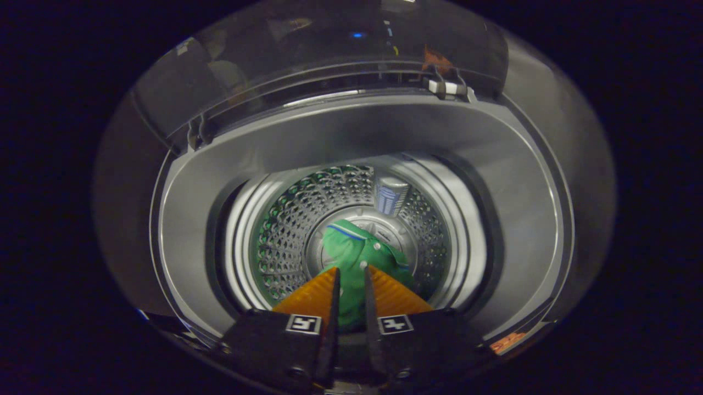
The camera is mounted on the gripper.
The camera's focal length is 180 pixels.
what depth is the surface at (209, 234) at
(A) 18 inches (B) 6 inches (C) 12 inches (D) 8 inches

B

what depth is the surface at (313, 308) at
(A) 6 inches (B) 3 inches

B

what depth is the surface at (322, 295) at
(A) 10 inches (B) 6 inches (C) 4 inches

C

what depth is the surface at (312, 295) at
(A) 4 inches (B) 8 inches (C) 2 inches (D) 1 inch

A

